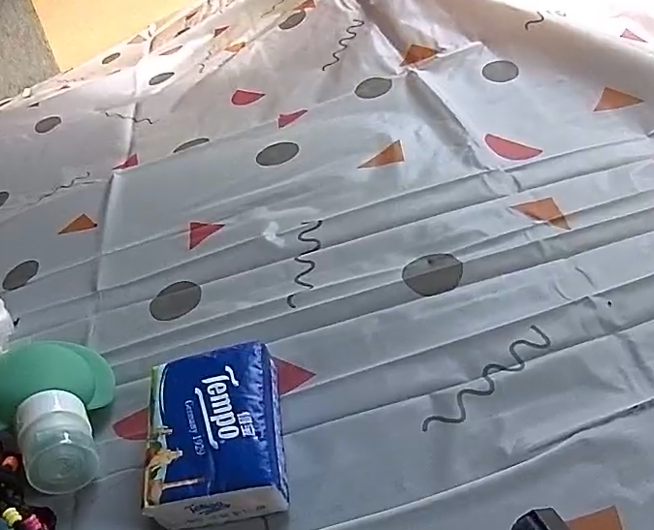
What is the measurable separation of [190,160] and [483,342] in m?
0.281

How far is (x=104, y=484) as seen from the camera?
243 mm

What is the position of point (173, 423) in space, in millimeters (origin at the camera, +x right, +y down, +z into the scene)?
(-62, 64, 230)

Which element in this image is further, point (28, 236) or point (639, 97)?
point (28, 236)

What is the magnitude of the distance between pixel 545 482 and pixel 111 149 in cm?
47.3

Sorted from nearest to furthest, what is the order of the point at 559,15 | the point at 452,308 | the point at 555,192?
the point at 452,308 < the point at 555,192 < the point at 559,15

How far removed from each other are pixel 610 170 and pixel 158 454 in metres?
0.293

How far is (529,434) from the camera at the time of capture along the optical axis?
0.220m

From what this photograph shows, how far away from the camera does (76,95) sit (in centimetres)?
64.3

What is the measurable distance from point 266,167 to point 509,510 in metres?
0.286

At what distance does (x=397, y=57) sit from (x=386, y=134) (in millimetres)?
111

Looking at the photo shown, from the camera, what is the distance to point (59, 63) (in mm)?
902

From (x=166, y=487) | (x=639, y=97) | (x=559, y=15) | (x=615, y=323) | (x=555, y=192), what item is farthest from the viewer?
(x=559, y=15)

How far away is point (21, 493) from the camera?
0.226 metres

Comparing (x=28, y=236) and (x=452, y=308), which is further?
(x=28, y=236)

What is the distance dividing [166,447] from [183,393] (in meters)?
0.026

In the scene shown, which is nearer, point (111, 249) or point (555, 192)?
point (555, 192)

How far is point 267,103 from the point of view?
501 millimetres

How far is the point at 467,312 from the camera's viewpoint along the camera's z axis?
275mm

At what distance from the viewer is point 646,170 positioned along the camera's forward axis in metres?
0.322

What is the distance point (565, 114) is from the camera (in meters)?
0.375

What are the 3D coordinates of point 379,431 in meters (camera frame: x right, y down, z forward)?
(0.022, 0.068, 0.237)

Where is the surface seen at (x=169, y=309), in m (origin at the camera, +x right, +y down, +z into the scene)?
(-0.087, 0.024, 0.322)
